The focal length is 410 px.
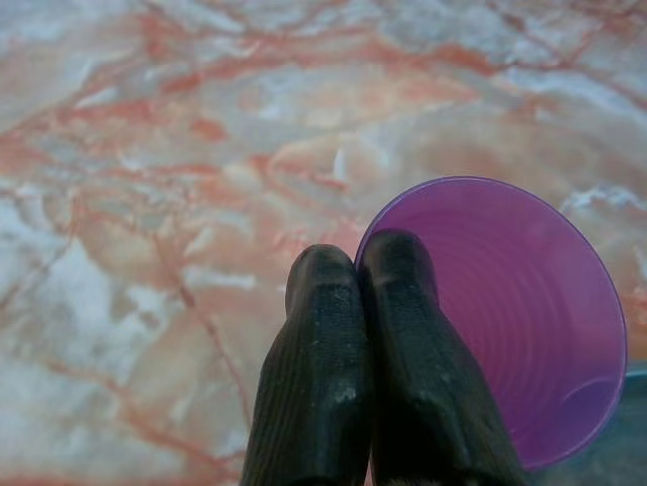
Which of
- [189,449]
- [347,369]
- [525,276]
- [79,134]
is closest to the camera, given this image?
[347,369]

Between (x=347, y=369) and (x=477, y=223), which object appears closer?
(x=347, y=369)

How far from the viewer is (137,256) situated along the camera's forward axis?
0.706ft

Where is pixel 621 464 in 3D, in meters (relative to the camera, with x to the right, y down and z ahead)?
(0.115, 0.086, 0.158)

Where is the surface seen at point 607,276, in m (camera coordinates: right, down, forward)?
(0.079, 0.009, 0.113)

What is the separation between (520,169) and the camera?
30.3 centimetres

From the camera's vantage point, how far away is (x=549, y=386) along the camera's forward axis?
0.117m

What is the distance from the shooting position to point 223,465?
165 mm

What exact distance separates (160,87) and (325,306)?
0.965ft

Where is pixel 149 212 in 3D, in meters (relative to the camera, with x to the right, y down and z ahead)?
(-0.101, -0.018, 0.233)

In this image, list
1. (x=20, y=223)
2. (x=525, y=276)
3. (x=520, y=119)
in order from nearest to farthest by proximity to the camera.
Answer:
(x=525, y=276) → (x=20, y=223) → (x=520, y=119)

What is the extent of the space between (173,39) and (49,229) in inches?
8.26

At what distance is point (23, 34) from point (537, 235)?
0.396 metres

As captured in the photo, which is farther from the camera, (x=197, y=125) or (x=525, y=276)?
(x=197, y=125)

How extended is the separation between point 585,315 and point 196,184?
212 millimetres

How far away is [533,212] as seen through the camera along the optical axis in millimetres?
124

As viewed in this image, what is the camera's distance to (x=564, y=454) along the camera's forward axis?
94 mm

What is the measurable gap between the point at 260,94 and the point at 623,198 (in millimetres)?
283

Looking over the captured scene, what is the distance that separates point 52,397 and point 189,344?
5.8cm

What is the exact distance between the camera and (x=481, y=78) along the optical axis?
37.8 cm

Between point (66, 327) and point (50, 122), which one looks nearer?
point (66, 327)

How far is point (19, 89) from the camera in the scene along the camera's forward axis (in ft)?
0.925

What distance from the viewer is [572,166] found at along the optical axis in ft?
1.032
